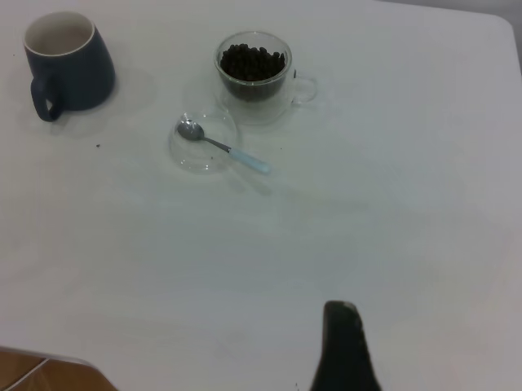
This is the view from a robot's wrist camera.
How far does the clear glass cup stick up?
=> 7.0 cm.
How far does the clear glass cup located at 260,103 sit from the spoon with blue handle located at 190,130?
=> 8.9 cm.
